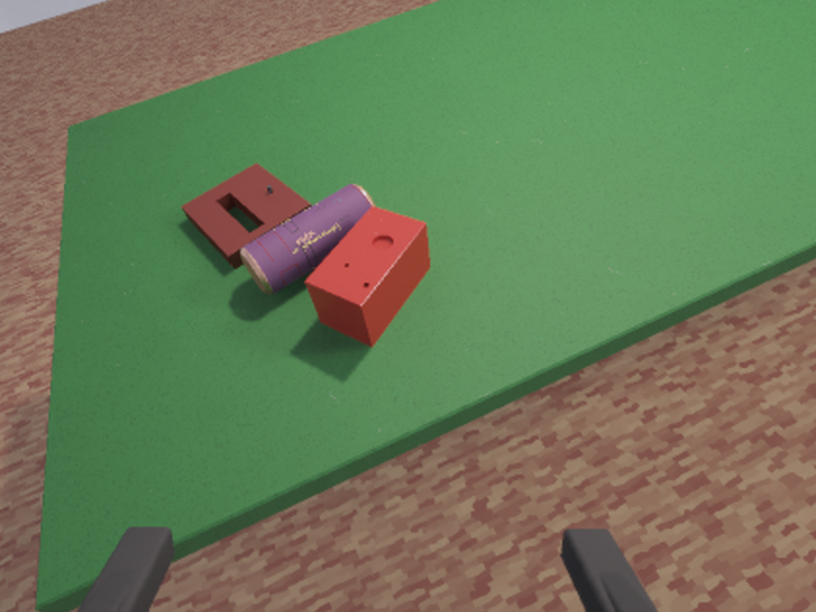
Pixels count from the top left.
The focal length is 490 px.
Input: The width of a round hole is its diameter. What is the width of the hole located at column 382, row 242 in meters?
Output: 0.02
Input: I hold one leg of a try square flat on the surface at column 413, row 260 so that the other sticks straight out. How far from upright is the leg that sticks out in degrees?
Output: 90
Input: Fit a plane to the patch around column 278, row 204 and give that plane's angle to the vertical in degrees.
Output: 90
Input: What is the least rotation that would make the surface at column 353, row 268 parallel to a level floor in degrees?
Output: 0
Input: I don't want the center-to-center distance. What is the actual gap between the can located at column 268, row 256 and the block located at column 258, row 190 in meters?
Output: 0.02
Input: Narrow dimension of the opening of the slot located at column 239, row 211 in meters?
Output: 0.02
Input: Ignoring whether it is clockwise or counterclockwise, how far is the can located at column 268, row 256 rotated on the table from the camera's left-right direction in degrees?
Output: 40
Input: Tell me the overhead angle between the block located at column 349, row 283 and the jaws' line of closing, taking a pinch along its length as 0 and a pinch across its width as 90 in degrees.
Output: 56
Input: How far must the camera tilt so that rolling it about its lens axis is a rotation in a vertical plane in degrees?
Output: 52
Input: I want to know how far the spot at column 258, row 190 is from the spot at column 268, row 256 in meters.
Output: 0.14
